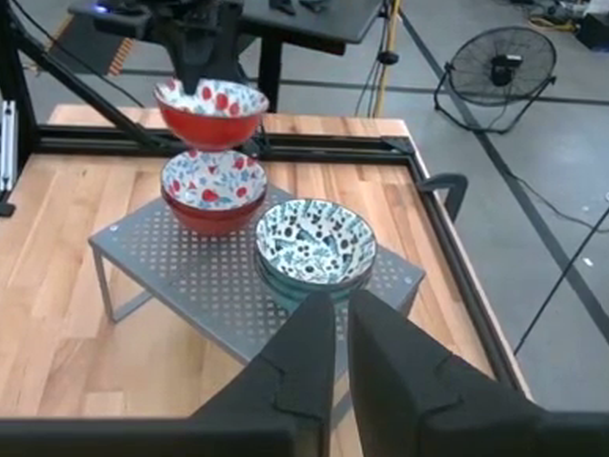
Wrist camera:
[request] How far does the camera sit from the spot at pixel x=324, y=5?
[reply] About 1.25m.
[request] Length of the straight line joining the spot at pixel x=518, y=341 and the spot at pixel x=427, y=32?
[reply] About 2.81m.
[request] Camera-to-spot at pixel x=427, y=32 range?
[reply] About 3.87m.
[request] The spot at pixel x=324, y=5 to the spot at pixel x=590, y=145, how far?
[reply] About 2.29m.
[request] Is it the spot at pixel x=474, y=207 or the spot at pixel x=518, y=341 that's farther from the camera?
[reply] The spot at pixel x=474, y=207.
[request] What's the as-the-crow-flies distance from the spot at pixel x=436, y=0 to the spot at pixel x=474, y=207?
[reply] About 2.90m.
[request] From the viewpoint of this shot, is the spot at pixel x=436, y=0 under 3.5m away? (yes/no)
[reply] No.
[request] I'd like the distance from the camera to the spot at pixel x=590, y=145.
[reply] About 2.91m.
